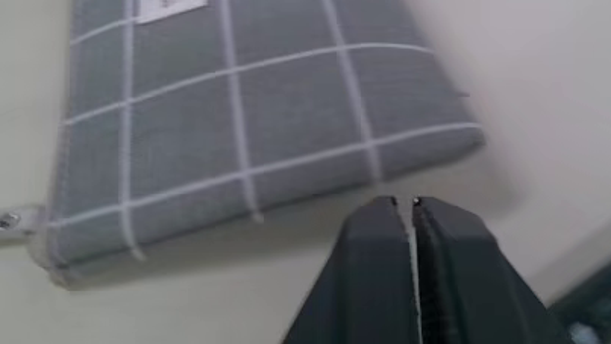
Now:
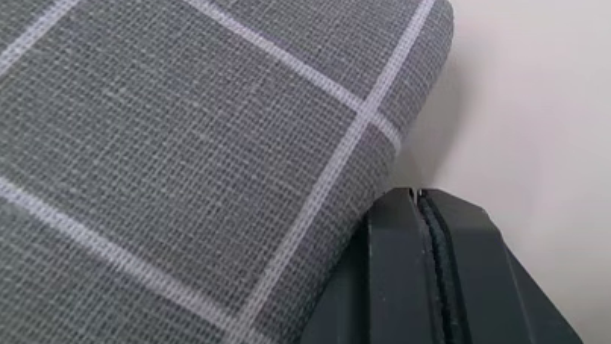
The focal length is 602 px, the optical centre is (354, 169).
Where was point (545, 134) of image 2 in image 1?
[540, 87]
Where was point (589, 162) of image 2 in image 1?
[567, 97]
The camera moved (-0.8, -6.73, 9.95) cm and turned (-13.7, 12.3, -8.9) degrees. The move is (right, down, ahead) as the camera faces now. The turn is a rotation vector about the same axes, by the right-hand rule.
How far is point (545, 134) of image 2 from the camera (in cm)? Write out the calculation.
Match in image 1: (540, 87)
Lens distortion: small
Corrected for the turn = (540, 87) rotated by (13.7, -12.3, 8.9) degrees = (433, -39)
Parallax in y = -39 - 134 = -173 px
Pixels from centre = -39 - 169 = -208 px
Depth = (focal length * move down - pixels from centre * move ahead) / parallax = (602 * (-6.73) - (-208) * 9.95) / (-173) = (-4051.46 - (-2069.6)) / (-173) = -1981.86 / (-173) = 11.5 cm
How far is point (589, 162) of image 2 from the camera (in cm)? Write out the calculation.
Match in image 1: (567, 97)
Lens distortion: small
Corrected for the turn = (567, 97) rotated by (13.7, -12.3, 8.9) degrees = (457, -23)
Parallax in y = -23 - 162 = -185 px
Pixels from centre = -23 - 169 = -192 px
Depth = (focal length * move down - pixels from centre * move ahead) / parallax = (602 * (-6.73) - (-192) * 9.95) / (-185) = (-4051.46 - (-1910.4)) / (-185) = -2141.06 / (-185) = 11.6 cm
